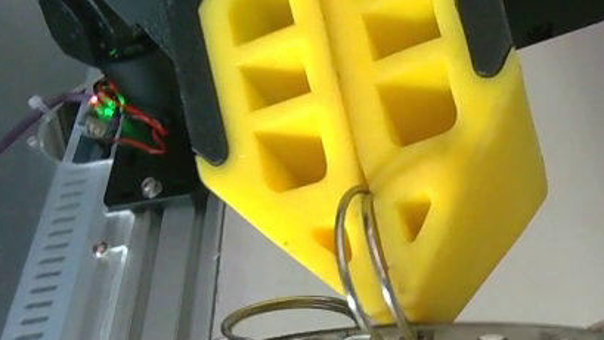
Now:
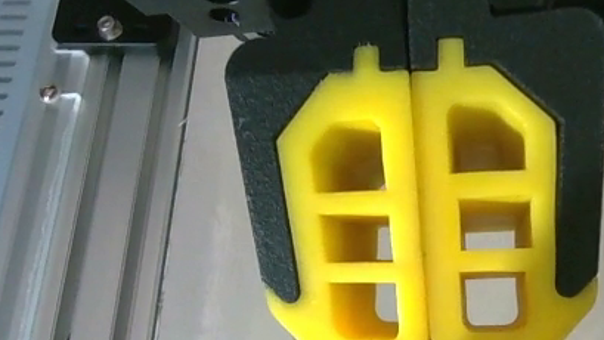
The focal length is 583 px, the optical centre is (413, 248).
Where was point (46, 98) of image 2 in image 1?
[98, 253]
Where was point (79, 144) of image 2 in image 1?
[126, 288]
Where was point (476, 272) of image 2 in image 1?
moved
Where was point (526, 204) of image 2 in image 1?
moved
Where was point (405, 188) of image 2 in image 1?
moved
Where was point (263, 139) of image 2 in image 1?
moved
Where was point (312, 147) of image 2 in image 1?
moved
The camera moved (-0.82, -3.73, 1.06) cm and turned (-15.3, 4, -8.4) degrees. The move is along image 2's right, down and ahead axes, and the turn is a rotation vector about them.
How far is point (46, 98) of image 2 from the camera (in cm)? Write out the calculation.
Match in image 1: (98, 253)
Lens distortion: small
Corrected for the turn = (98, 253) rotated by (15.3, -4, 8.4) degrees = (42, 37)
Parallax in y = 37 - 98 = -61 px
Pixels from centre = 37 - 248 = -211 px
Depth = (focal length * move down - pixels from centre * move ahead) / parallax = (583 * (-3.73) - (-211) * 1.06) / (-61) = (-2174.59 - (-223.66)) / (-61) = -1950.93 / (-61) = 32.0 cm
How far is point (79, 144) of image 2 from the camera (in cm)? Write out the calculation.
Match in image 1: (126, 288)
Lens distortion: small
Corrected for the turn = (126, 288) rotated by (15.3, -4, 8.4) degrees = (73, 81)
Parallax in y = 81 - 144 = -63 px
Pixels from centre = 81 - 248 = -167 px
Depth = (focal length * move down - pixels from centre * move ahead) / parallax = (583 * (-3.73) - (-167) * 1.06) / (-63) = (-2174.59 - (-177.02)) / (-63) = -1997.57 / (-63) = 31.7 cm
